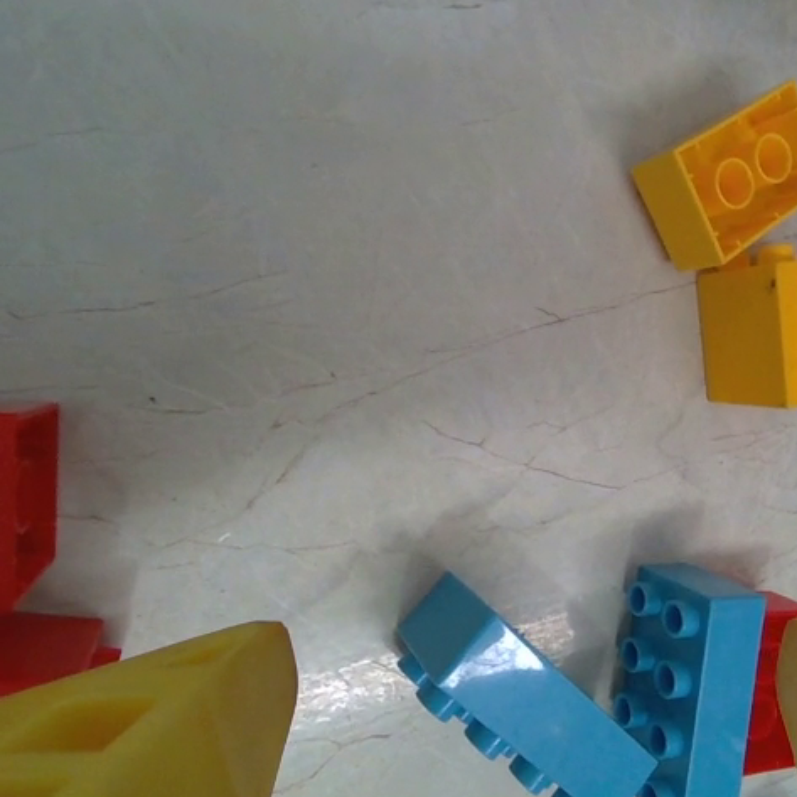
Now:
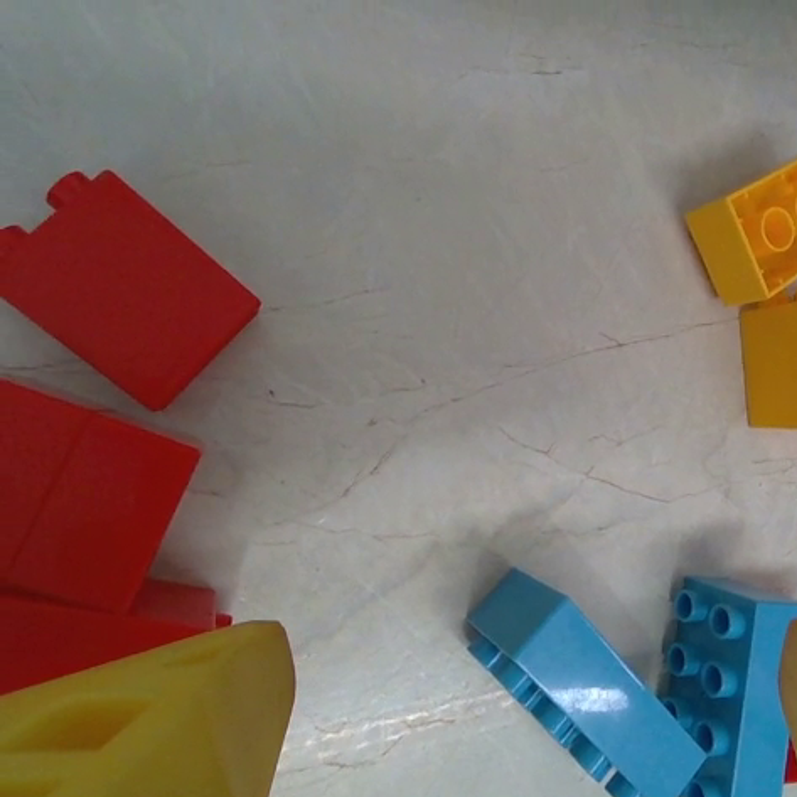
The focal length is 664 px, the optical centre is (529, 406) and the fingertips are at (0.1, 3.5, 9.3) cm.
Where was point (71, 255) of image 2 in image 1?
out of view
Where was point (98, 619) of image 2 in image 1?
out of view
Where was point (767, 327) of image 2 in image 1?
[725, 294]
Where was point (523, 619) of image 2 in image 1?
[452, 634]
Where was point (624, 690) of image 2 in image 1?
[564, 704]
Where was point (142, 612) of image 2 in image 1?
[10, 651]
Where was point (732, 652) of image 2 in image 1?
[686, 650]
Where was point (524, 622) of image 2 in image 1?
[454, 638]
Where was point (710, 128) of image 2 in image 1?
[659, 66]
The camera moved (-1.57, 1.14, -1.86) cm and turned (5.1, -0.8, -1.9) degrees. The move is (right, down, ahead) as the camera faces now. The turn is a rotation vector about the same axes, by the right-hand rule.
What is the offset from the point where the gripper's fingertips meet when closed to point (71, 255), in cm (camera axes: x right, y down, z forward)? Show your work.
In image 1: out of view, so can't triangulate
Depth ≈ 12.7 cm
Right of the camera = (x - centre x) * depth / focal length = (71 - 529) * 12.7 / 664 = -8.8 cm
Down from the camera = (y - centre y) * depth / focal length = (255 - 406) * 12.7 / 664 = -2.9 cm
Offset = (right, down, depth) - fingertips = (-8.8, -2.9, 12.7) - (0.1, 3.5, 9.3) = (-8.9, -6.4, 3.4) cm
Between the fingers? no
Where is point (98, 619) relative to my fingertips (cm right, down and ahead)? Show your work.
In image 1: out of view, so can't triangulate
Depth ≈ 11.8 cm
Right of the camera = (x - centre x) * depth / focal length = (98 - 529) * 11.8 / 664 = -7.7 cm
Down from the camera = (y - centre y) * depth / focal length = (619 - 406) * 11.8 / 664 = 3.8 cm
Offset = (right, down, depth) - fingertips = (-7.7, 3.8, 11.8) - (0.1, 3.5, 9.3) = (-7.8, 0.3, 2.5) cm
Between the fingers? no
